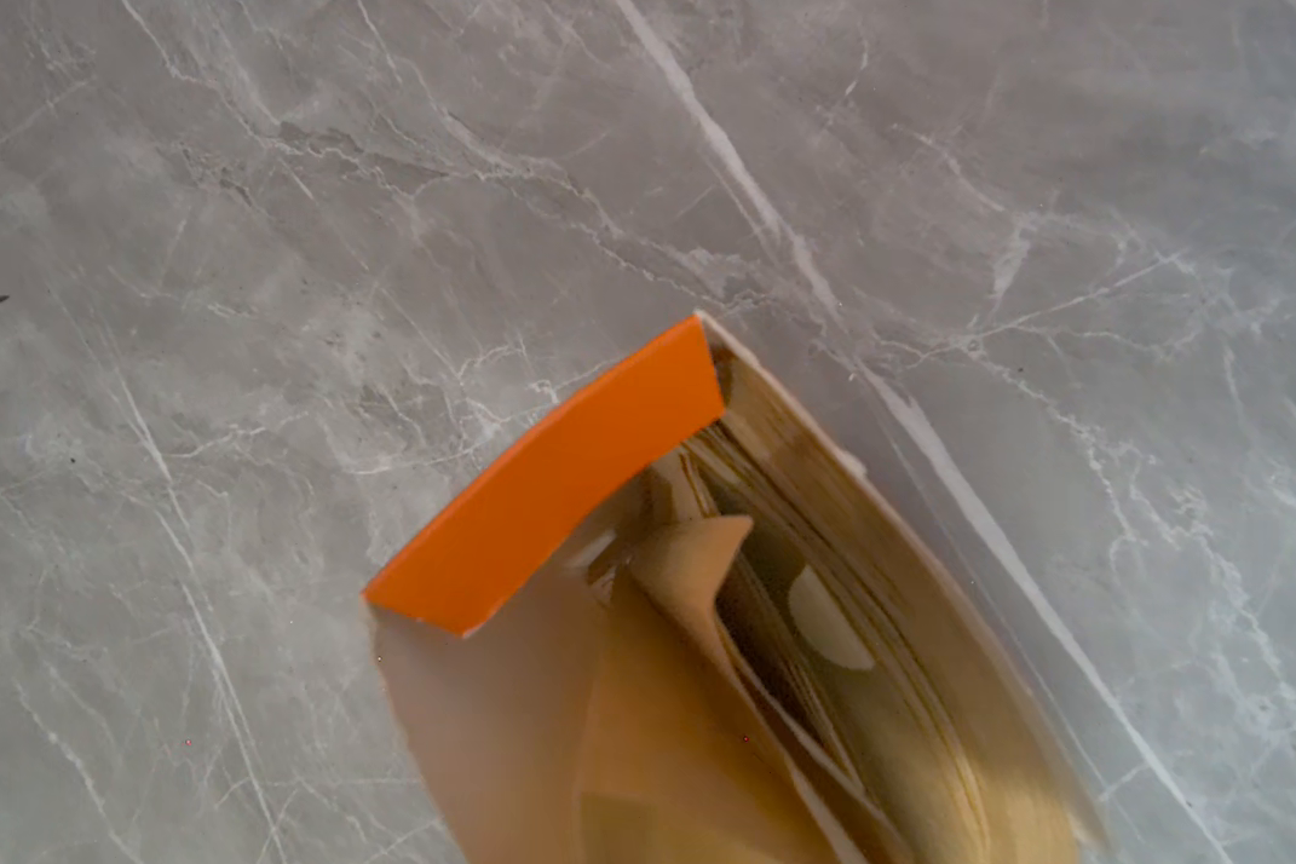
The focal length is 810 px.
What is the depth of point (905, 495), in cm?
19.4
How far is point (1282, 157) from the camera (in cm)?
17.6
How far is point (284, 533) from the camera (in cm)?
24.8
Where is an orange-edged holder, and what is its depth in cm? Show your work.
Position in the image: (560, 488)
Endpoints: (405, 615), (712, 348)
Size in pixels = sqrt((712 - 405)**2 + (615 - 348)**2) = 407 px
Physical size ~ 4.9 cm
Distance = focal length * physical size / size in pixels = 810 * 4.9 / 407 = 9.8 cm
